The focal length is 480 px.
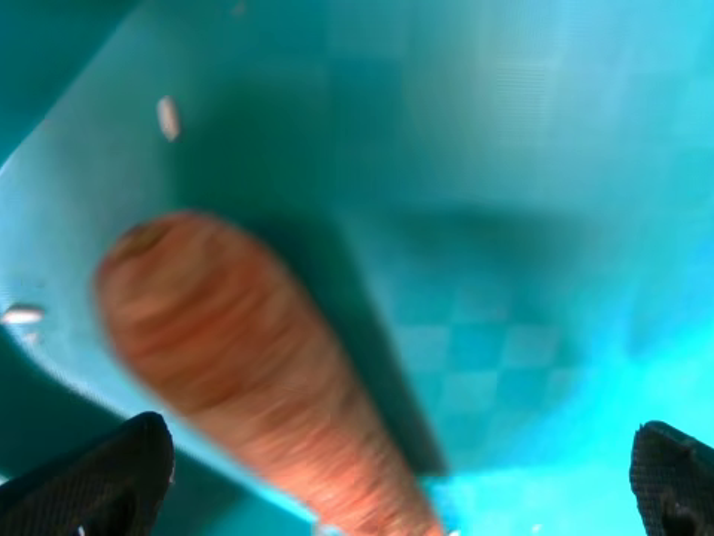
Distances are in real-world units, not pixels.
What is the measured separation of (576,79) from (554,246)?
3.2 cm

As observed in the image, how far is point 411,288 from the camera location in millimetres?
99

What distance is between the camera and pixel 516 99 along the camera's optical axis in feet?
0.27

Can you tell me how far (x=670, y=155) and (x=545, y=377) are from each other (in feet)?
0.18

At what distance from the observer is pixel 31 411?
0.10 meters

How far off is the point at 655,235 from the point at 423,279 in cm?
5.0

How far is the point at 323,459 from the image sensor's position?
0.344ft

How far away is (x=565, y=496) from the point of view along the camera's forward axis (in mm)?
133

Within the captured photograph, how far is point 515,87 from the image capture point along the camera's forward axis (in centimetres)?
8.2

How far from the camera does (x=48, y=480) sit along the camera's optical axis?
7.0cm

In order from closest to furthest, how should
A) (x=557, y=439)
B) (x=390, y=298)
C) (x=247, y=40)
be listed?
(x=247, y=40)
(x=390, y=298)
(x=557, y=439)

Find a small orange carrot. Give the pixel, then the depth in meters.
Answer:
(247, 350), 0.090 meters

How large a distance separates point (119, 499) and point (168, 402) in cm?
1.8

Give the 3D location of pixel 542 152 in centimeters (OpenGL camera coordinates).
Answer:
(3.5, 2.2, -8.7)

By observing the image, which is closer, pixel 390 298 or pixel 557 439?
pixel 390 298

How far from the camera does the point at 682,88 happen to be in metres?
0.08

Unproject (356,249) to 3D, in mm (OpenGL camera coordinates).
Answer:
(0, 4, -94)

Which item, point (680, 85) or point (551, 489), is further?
point (551, 489)
